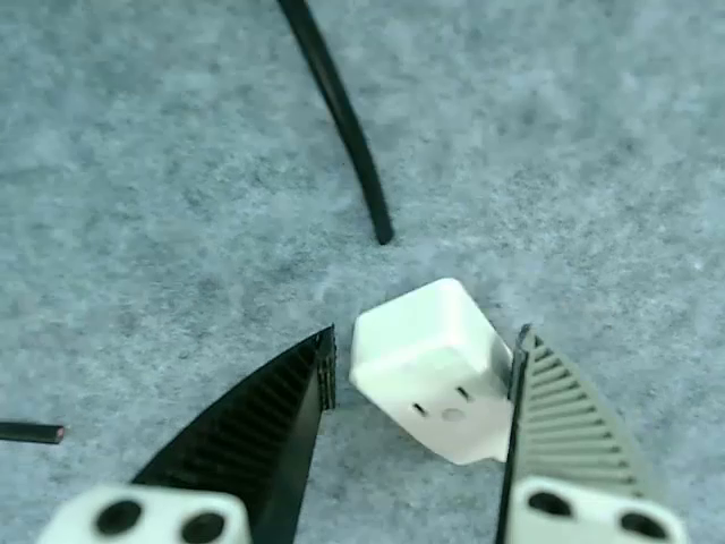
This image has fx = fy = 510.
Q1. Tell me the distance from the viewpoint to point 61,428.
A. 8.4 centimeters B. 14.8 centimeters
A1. B

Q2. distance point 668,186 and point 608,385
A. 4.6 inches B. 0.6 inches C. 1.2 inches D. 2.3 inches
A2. D

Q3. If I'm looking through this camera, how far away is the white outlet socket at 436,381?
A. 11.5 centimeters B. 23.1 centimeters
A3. A

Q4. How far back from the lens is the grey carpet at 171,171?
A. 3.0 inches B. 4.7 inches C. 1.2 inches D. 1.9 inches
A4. B

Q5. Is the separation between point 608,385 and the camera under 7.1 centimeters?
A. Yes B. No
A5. B

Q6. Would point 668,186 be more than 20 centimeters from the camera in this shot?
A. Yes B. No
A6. B

